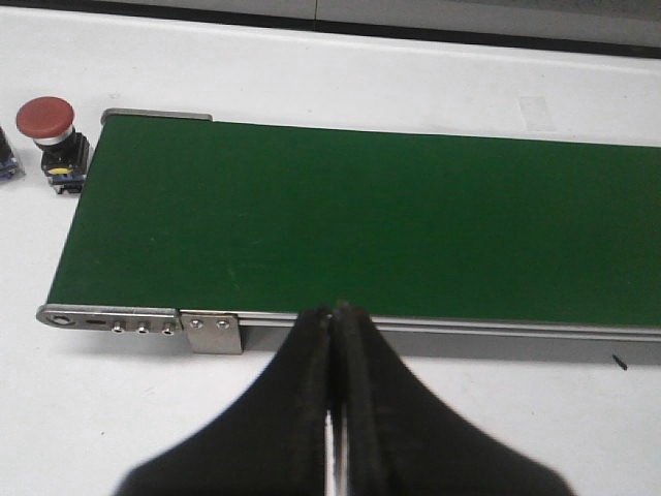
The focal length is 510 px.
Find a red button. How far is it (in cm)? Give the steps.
Pixel: (46, 116)
Endpoints: (17, 118), (72, 118)
Size in the image = 72 - 17 = 55 px
Actual size ~ 3.7 cm
Depth = focal length * actual size / size in the image = 510 * 3.7 / 55 = 34.3 cm
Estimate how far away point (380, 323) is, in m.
0.31
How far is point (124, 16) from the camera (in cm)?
52.8
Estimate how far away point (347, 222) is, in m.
0.34
